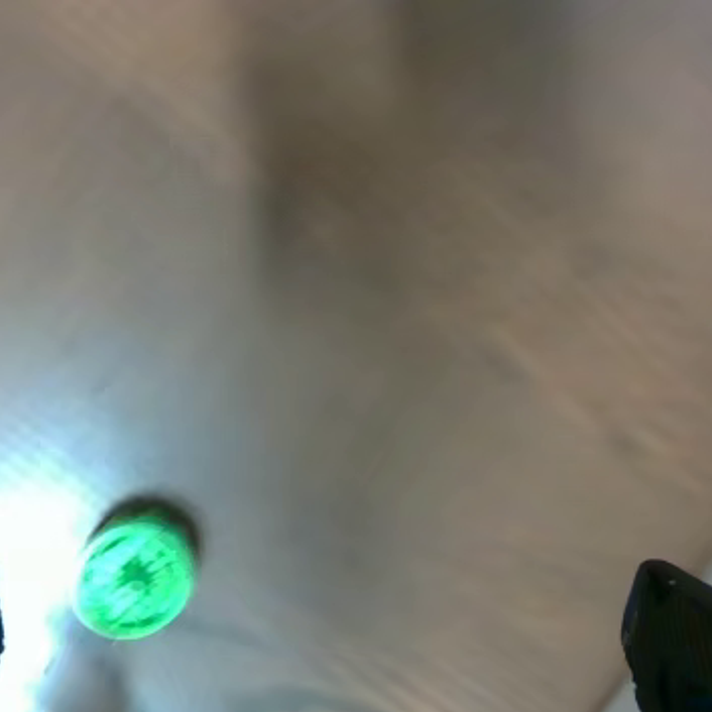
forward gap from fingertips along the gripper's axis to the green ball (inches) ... 6
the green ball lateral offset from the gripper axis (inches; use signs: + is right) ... -3
